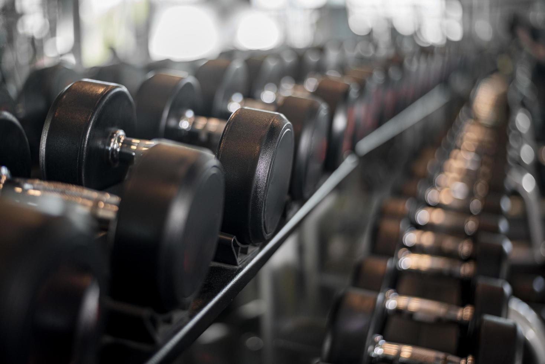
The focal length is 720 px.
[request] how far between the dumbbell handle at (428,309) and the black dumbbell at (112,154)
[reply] 53.7 centimetres
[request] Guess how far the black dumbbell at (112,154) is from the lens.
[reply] 85.3 centimetres
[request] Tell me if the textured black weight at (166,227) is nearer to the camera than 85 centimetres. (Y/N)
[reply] Y
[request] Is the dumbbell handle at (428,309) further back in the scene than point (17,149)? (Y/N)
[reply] Y
